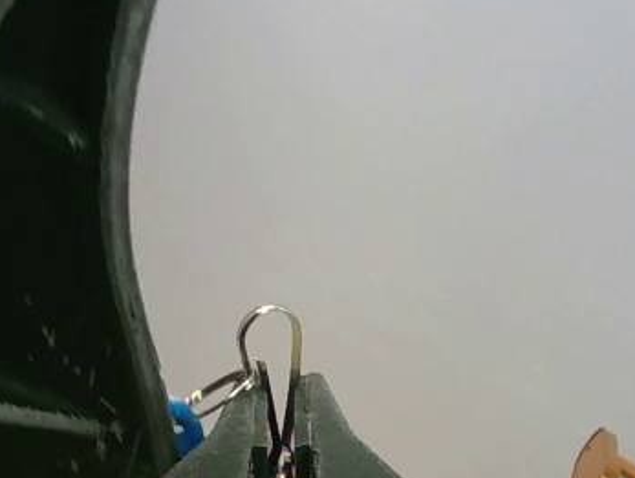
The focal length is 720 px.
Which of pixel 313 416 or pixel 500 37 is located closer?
pixel 313 416

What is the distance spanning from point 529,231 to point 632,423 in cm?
19.9

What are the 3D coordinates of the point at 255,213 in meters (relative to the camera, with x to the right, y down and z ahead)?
(-0.066, -0.026, 0.762)

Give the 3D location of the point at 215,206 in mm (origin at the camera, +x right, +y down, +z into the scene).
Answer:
(-111, -34, 776)

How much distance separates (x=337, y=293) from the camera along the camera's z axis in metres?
0.736

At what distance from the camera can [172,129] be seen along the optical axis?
0.789 m

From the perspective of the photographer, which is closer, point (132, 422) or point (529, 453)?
point (132, 422)

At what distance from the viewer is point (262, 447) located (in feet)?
0.329

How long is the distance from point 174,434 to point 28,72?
0.065 meters

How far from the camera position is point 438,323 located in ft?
2.312

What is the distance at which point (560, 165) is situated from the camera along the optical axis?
2.183ft

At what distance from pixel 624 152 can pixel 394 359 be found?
283 mm

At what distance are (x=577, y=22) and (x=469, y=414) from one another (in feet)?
1.216

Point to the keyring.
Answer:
(273,332)

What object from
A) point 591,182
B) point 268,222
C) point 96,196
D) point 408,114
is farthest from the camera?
point 268,222

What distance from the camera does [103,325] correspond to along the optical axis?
0.325 ft

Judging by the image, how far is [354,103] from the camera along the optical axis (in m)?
0.724

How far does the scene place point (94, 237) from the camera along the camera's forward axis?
0.088 m
